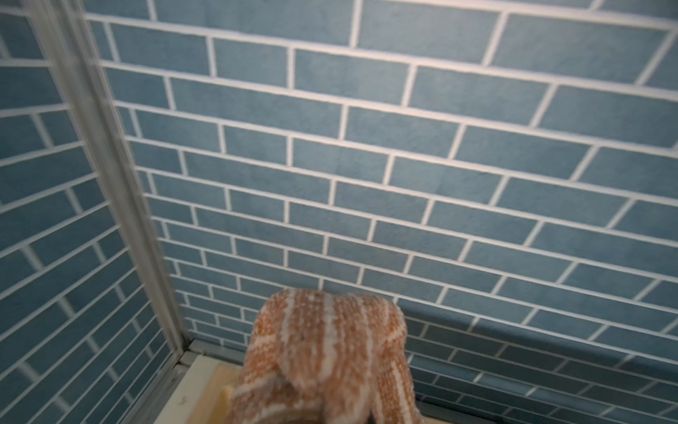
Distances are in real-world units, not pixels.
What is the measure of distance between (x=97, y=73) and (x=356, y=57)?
31.8 cm

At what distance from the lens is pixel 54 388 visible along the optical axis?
0.331m

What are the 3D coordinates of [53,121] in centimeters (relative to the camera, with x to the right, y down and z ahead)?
(-33.3, -11.5, 28.3)

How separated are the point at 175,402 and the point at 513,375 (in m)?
0.622

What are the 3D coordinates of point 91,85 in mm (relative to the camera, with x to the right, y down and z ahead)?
(-296, -159, 291)

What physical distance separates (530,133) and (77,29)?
0.502 meters

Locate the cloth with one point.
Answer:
(330, 359)

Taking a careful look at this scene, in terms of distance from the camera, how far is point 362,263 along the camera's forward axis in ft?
1.192

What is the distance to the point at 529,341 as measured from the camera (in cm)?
36.7

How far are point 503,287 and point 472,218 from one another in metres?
0.117

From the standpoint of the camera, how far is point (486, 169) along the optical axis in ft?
0.855

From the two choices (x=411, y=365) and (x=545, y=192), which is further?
(x=411, y=365)

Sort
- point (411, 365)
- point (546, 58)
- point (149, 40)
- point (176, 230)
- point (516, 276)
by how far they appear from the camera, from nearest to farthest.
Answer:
point (546, 58) → point (149, 40) → point (516, 276) → point (176, 230) → point (411, 365)

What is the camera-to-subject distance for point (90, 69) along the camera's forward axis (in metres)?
0.286

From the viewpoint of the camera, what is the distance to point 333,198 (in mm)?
318

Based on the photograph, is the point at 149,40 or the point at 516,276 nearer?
the point at 149,40

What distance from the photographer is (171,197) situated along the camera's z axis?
0.373m

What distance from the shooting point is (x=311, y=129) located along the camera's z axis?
28.0cm
